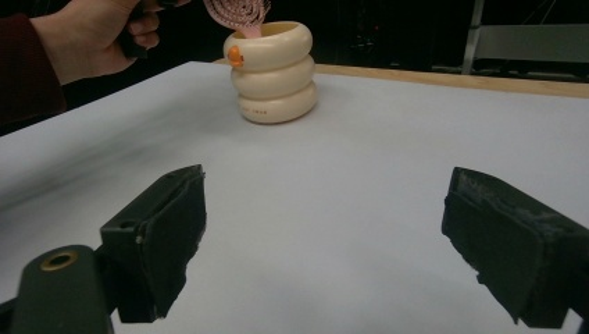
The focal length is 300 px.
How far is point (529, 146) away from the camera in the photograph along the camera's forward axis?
0.26m

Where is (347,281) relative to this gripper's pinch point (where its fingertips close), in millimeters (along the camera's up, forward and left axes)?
(-63, 70, -24)

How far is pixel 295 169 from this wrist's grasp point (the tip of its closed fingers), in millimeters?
173

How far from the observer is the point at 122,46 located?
1.020 ft

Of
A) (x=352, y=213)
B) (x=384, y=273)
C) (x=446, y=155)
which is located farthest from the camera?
(x=446, y=155)

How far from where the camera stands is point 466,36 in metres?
1.75

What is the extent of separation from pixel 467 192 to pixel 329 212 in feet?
0.51

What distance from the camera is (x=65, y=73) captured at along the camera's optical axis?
0.28 meters

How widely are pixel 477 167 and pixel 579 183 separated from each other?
0.07 m

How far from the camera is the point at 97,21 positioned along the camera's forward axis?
0.27 metres

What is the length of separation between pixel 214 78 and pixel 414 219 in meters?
0.46

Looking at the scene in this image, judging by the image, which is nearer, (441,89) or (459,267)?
(459,267)

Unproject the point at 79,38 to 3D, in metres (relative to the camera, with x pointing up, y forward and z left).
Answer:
(0.117, 0.274, 0.196)

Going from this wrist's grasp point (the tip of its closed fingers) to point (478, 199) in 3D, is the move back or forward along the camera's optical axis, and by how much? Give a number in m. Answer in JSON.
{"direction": "back", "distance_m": 0.036}

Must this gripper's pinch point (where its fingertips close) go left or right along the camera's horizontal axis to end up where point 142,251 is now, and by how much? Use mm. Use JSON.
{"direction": "left", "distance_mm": 40}

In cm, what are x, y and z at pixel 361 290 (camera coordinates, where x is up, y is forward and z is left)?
(-7.3, 17.7, -4.0)

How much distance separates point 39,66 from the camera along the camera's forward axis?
26.0 centimetres

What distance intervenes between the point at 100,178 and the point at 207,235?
6.76 inches

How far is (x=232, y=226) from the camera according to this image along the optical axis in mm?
235

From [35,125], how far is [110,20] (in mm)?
328

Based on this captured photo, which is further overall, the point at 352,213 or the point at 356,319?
the point at 352,213

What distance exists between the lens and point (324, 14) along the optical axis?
152.3cm

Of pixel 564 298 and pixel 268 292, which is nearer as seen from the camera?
pixel 564 298

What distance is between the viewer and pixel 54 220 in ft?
0.90

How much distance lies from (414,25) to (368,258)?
1781 mm

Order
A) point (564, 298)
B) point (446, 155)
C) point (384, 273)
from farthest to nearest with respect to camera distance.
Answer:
1. point (446, 155)
2. point (384, 273)
3. point (564, 298)

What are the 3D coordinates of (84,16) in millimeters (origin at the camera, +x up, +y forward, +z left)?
(135, 270, 189)
